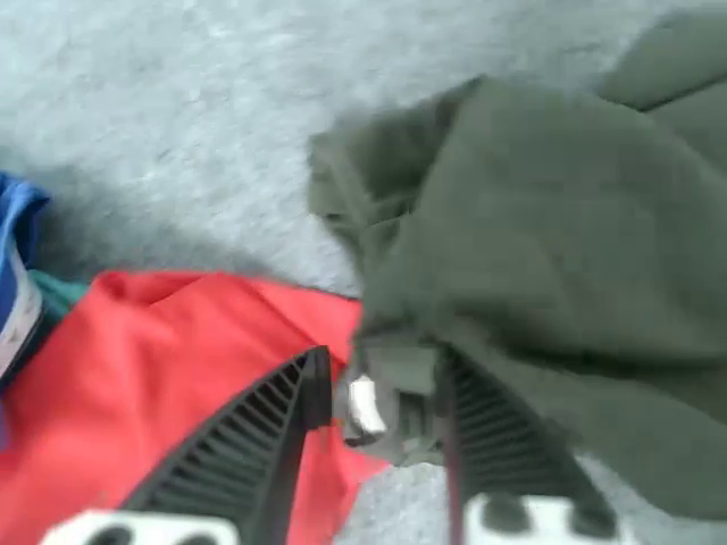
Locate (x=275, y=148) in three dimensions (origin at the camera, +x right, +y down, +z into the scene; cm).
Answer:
(-3.5, -5.1, 20.8)

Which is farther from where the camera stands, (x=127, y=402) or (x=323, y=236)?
(x=323, y=236)

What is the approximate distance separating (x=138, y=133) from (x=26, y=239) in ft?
0.201

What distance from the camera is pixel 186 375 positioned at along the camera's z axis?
0.584 ft

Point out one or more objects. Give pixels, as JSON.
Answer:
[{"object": "dark green shirt", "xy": [545, 251]}]

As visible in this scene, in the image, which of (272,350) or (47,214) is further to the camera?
(47,214)

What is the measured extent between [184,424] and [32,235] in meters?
0.107

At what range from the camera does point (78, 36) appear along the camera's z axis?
217mm

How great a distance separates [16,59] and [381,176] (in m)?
0.171

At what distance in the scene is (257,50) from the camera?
0.676 feet

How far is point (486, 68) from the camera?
0.638 ft

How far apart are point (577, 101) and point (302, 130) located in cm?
10.2

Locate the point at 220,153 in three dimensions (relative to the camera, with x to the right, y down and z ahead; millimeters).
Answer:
(-58, -50, 212)

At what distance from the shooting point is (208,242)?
0.709 ft

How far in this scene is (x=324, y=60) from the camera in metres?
0.202

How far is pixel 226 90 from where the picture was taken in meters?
0.209

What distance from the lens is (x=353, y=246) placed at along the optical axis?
0.200 meters

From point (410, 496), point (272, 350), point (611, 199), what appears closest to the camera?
point (611, 199)
